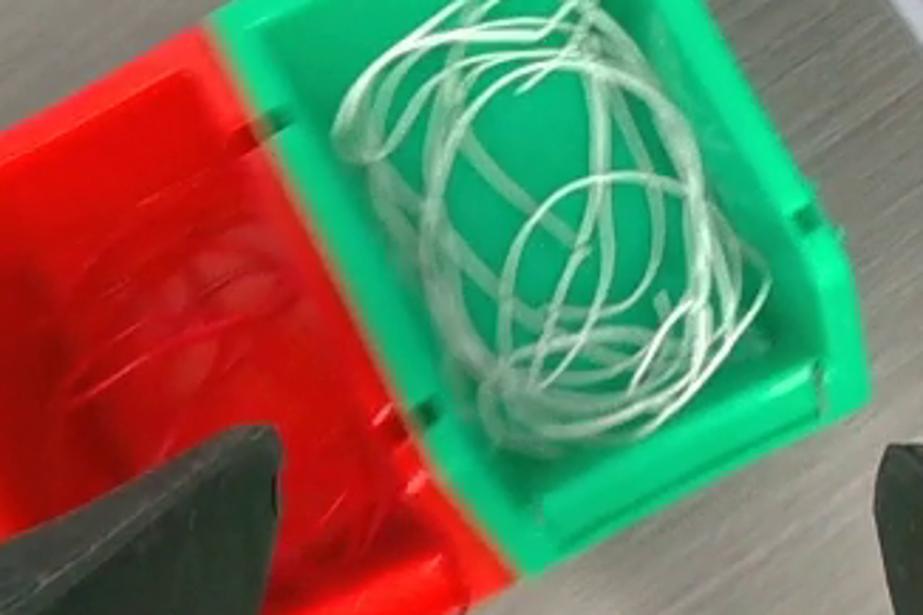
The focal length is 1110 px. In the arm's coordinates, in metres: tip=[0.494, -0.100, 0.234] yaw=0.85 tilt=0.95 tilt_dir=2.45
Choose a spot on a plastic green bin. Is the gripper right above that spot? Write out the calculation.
Plastic green bin: pixel (295, 38)
Where the gripper would land: (610, 437)
Error right in the image ≈ -0.088 m
Error up in the image ≈ 0.112 m
Image right, in the arm's axes = (cos(yaw), sin(yaw)) = (cos(0.85), sin(0.85)) = (0.660, 0.751)
Image up, in the arm's axes = (-sin(yaw), cos(yaw)) = (-0.751, 0.660)
Move = error right × image right + error up × image up = -0.088 × (0.660, 0.751) + 0.112 × (-0.751, 0.660) = (-0.142, 0.008) m
Target = tip + move = (0.494, -0.100) + (-0.142, 0.008) = (0.352, -0.092) m
Length of the move = √((-0.142)² + 0.008²) = 0.142 m
Lined up (within 0.02 m)? 0.142 ≥ 0.02, so no
